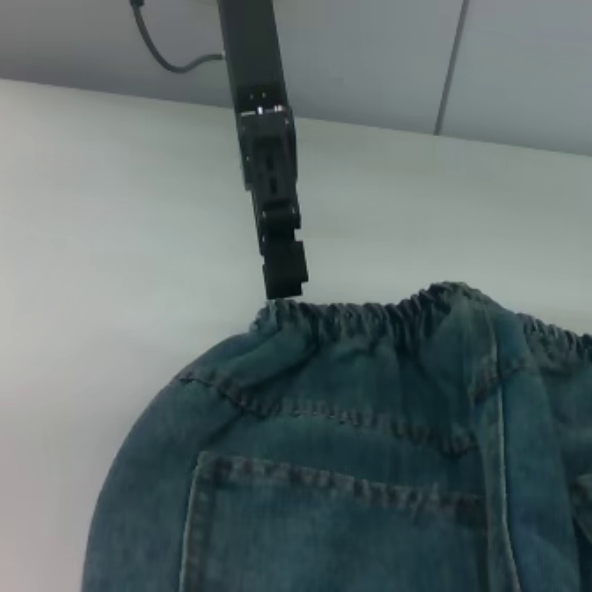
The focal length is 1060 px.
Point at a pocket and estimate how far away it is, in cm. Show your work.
Pixel: (302, 555)
Endpoints: (184, 550), (485, 550)
Size in the image = 485 − 184 = 301 px
Physical size ≈ 10.7 cm
Depth = focal length × physical size / size in the image = 1060 × 10.7 / 301 = 37.7 cm
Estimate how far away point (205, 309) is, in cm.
52.9
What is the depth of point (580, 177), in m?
0.855
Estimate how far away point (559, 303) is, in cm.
61.5
